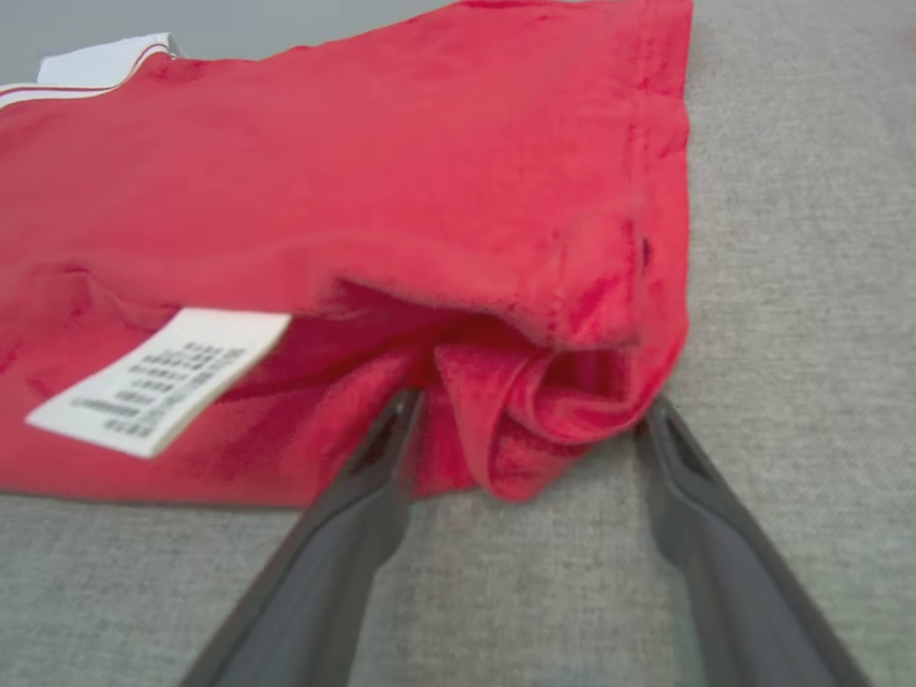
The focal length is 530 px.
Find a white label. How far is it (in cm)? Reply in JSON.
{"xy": [126, 410], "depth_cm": 7.5}
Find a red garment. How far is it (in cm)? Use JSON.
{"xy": [407, 185], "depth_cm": 16.3}
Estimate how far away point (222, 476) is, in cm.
11.0
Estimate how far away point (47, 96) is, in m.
0.282
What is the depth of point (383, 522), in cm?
8.2
